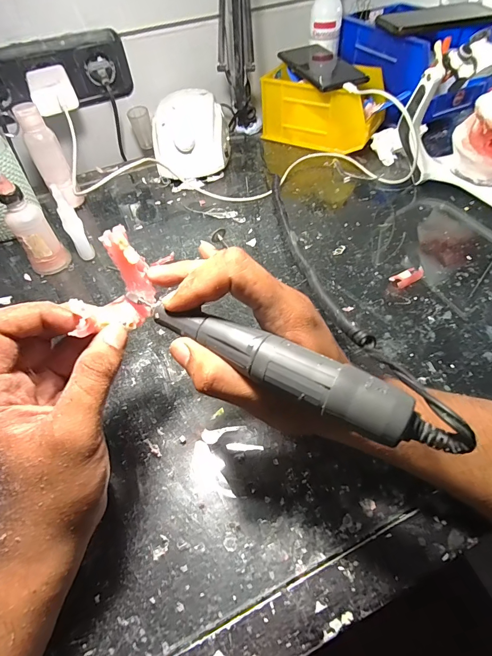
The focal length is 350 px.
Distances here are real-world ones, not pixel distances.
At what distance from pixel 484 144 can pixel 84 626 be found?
572mm

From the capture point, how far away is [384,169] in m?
0.52

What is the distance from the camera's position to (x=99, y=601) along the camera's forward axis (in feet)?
0.73

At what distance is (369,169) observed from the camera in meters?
0.53

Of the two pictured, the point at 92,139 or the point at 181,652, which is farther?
the point at 92,139

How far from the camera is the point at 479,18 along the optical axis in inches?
20.69

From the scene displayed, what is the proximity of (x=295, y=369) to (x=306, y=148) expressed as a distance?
49.9 cm

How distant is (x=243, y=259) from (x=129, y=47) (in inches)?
21.92

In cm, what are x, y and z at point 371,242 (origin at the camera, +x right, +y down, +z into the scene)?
(14.6, -10.0, 41.4)

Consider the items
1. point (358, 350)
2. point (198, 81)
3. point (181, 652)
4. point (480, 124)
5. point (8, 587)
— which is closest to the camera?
point (8, 587)

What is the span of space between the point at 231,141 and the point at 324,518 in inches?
20.24

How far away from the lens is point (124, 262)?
0.21 meters

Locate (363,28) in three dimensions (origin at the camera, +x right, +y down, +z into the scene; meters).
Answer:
(0.185, -0.473, 0.560)

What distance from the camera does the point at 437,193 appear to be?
47.2 centimetres

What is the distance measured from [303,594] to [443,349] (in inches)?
9.00

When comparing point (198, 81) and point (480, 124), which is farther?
point (198, 81)

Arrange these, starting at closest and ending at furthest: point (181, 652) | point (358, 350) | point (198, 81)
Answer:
point (181, 652), point (358, 350), point (198, 81)

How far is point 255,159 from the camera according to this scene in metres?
0.55

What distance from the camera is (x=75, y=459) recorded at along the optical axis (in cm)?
17.4

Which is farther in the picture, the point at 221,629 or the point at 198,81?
the point at 198,81

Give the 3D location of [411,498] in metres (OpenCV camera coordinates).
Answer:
(0.117, 0.121, 0.251)

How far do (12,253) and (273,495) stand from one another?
423 mm

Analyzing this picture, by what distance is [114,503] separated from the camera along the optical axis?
257 mm
